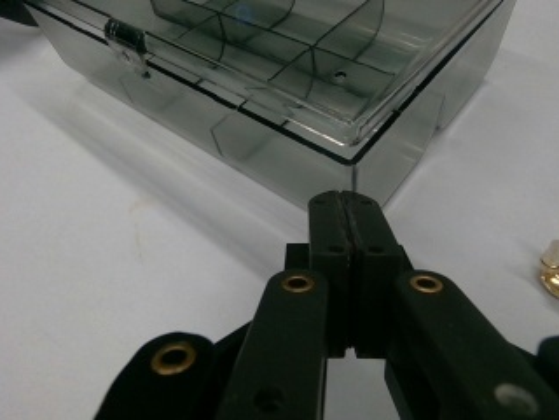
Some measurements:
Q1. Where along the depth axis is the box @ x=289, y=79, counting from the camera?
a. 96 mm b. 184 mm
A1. b

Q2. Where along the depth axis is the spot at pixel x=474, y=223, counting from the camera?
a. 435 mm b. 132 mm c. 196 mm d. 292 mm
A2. b

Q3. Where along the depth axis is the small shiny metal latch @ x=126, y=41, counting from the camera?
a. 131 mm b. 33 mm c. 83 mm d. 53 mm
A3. a

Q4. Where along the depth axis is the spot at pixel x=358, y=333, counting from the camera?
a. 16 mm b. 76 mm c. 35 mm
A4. b

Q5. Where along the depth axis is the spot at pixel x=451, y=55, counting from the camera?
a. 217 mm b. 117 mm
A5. b

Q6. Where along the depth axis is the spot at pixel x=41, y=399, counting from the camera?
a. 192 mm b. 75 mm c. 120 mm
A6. c

